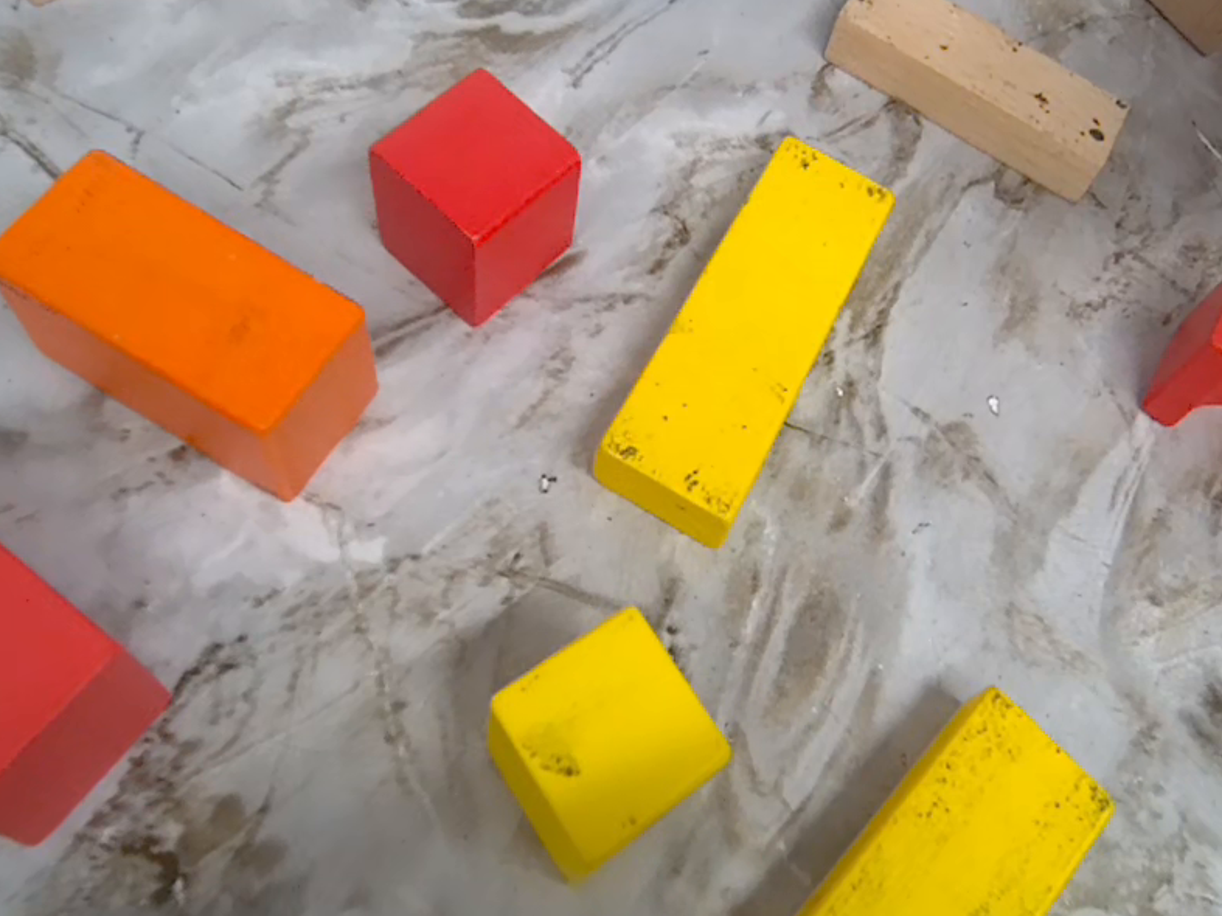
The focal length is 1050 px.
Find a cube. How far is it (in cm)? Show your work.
Pixel: (469, 171)
Edge pixels: (404, 263), (544, 123)
Size in pixels = √((544 − 404)² + (263 − 123)²) = 198 px
True size ≈ 3.9 cm
Distance = focal length × true size ÷ size in pixels = 1050 × 3.9 ÷ 198 = 20.7 cm
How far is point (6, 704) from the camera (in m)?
0.145
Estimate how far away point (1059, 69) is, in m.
0.259
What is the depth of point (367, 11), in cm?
24.7
